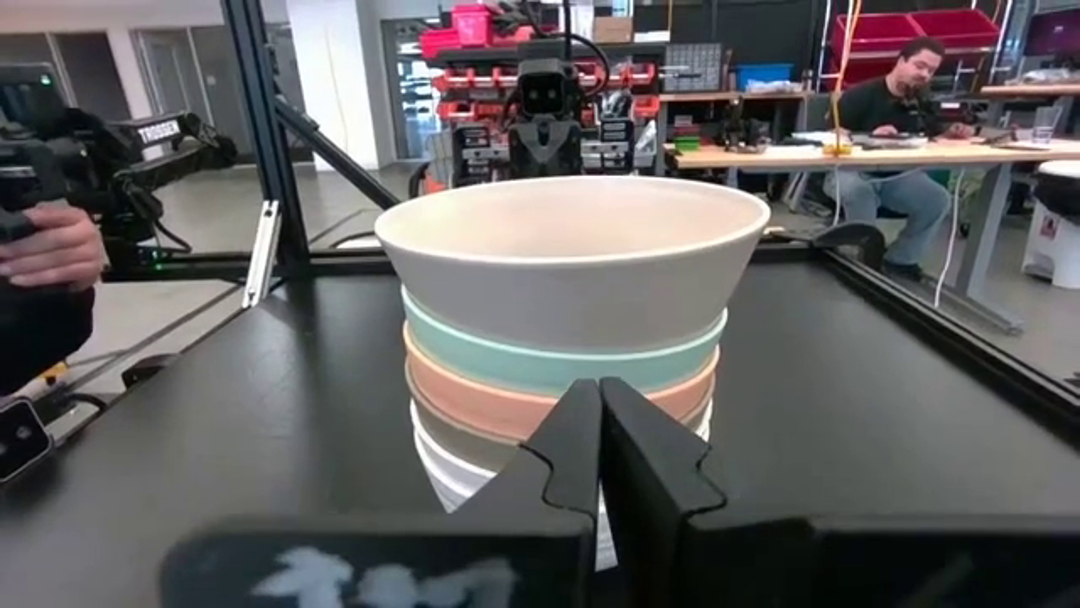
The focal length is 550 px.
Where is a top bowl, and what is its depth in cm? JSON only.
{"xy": [579, 264], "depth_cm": 17.7}
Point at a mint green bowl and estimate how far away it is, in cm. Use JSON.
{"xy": [512, 369], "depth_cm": 20.4}
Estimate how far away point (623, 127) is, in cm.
56.4
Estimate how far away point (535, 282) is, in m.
0.182
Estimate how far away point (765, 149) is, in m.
2.389
